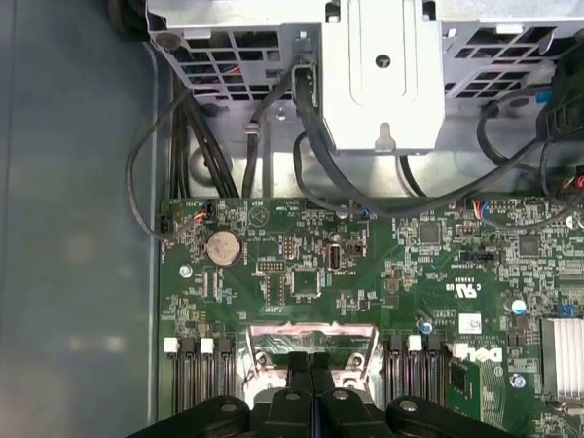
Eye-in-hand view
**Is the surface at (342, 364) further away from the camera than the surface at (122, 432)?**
Yes.

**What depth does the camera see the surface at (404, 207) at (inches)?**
About 8.7 in.

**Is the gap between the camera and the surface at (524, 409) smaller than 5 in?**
No.

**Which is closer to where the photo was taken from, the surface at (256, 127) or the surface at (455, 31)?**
The surface at (455, 31).

